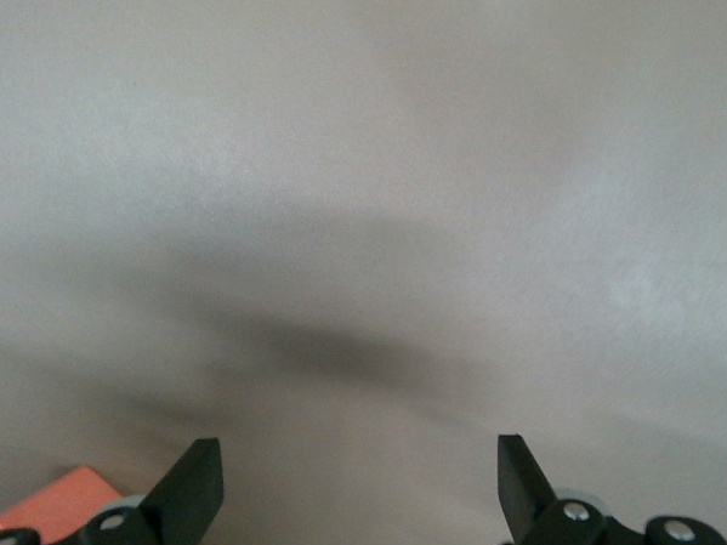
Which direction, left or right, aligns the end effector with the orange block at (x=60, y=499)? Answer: left
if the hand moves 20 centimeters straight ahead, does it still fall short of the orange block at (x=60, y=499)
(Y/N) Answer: N
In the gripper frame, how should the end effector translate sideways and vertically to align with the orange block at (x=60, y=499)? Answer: left: 16.8 centimeters, down: 7.3 centimeters
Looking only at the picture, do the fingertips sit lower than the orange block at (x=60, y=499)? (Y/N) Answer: N
